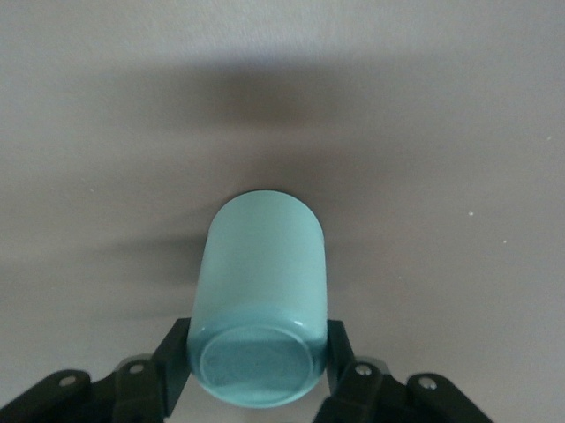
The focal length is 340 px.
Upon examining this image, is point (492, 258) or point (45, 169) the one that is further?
point (492, 258)

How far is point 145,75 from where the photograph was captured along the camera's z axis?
0.165 m

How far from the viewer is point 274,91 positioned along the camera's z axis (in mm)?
169

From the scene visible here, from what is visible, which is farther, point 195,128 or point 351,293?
point 351,293

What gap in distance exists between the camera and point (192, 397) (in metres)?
0.261

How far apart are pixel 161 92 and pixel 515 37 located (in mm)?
172

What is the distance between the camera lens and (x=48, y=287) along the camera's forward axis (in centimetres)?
21.5

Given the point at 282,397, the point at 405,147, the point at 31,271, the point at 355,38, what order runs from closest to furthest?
the point at 282,397 < the point at 355,38 < the point at 405,147 < the point at 31,271

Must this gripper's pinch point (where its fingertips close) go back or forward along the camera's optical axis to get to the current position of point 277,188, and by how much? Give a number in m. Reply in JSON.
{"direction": "forward", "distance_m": 0.027}

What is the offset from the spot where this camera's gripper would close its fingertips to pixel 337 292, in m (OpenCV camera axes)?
(0.045, -0.008, 0.058)

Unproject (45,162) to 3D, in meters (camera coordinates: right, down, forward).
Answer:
(-0.129, -0.027, 0.182)

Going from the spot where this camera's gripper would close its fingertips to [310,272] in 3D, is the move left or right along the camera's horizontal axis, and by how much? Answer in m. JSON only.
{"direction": "right", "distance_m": 0.022}

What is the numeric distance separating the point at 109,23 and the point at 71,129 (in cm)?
5.7

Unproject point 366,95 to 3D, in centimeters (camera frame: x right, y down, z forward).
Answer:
(4.1, -5.9, 17.1)

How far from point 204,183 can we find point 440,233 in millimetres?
142

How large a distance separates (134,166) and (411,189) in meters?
0.154

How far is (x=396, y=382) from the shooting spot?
11.4 cm

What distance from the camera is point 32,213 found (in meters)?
0.194

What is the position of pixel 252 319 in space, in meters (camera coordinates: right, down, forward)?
(-0.011, 0.039, 0.123)

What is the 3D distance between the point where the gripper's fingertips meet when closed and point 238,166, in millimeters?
88

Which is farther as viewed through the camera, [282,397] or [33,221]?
[33,221]

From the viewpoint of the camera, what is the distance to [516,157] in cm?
18.6

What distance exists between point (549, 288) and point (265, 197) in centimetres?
19.9

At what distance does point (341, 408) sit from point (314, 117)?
0.132m

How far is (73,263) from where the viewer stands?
0.209m

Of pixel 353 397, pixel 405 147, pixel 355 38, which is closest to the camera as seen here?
pixel 353 397

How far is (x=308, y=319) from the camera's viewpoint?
0.129m
